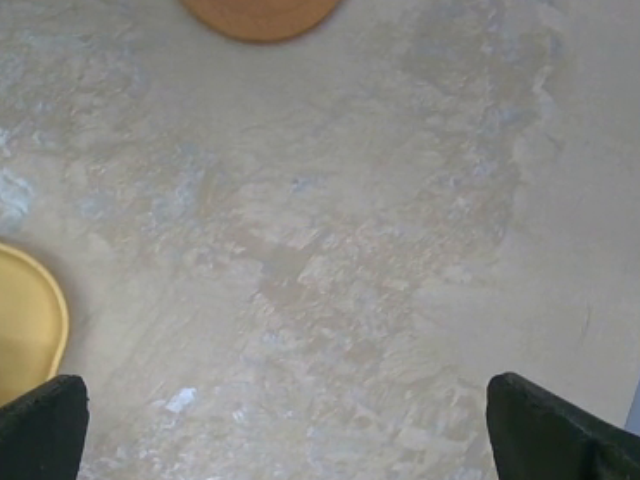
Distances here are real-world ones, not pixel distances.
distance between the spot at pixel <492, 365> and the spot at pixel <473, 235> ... 0.070 meters
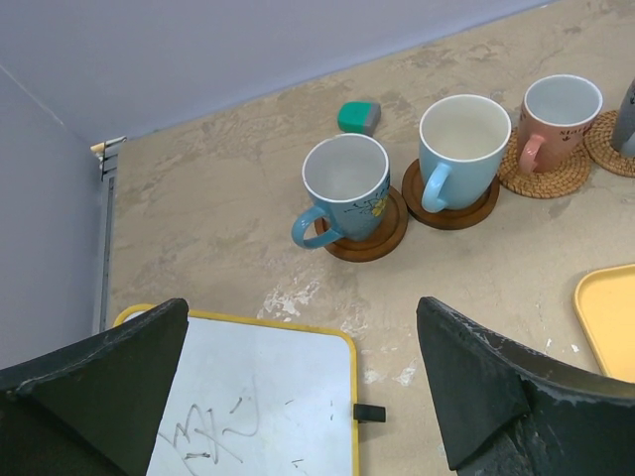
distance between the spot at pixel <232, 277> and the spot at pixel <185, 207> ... 0.137 meters
